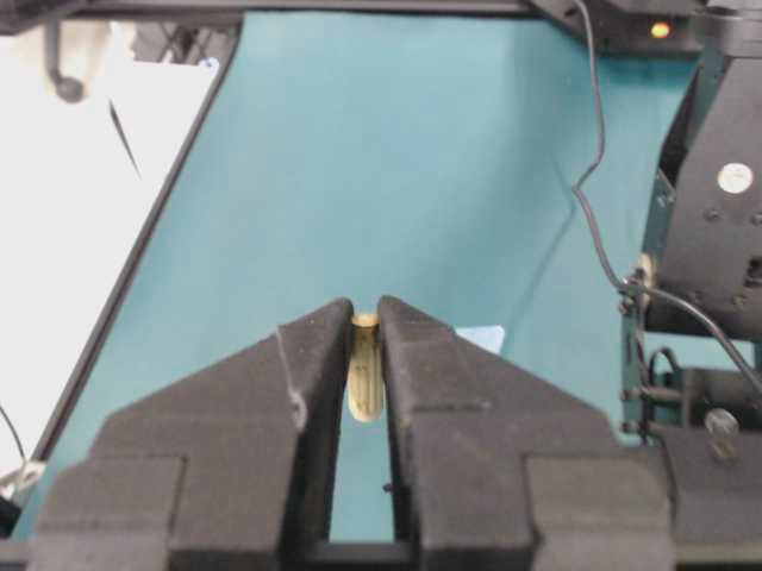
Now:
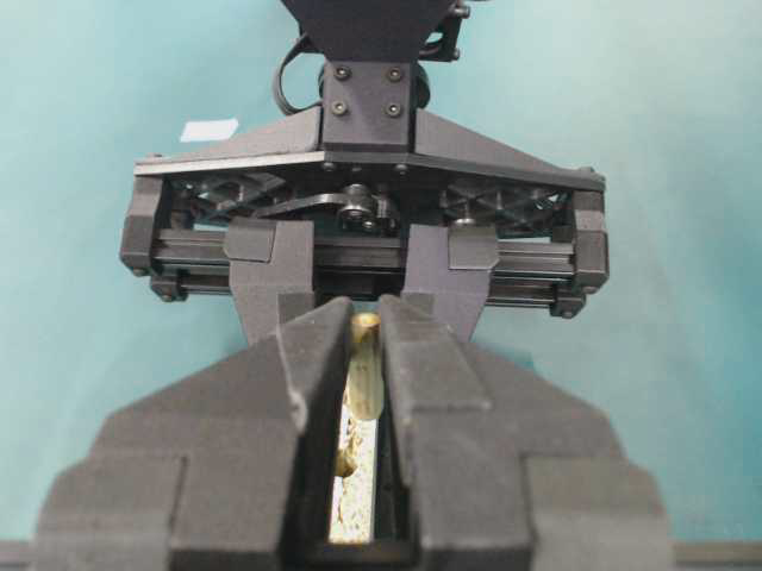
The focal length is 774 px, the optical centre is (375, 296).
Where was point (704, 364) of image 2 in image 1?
out of view
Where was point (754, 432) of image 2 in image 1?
out of view
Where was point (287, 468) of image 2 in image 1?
on the gripper
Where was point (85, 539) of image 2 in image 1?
on the gripper
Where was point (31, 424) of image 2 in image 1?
out of view
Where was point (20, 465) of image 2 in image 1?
out of view
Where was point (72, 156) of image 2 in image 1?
hidden
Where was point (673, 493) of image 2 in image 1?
out of view
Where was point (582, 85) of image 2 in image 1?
out of view
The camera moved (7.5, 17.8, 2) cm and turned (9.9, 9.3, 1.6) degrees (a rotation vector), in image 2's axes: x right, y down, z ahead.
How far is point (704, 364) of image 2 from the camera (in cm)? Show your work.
Match in image 1: out of view, so can't triangulate
Depth ≈ 28.4 cm
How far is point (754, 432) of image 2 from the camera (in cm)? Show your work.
Match in image 1: out of view, so can't triangulate
Depth ≈ 26.2 cm
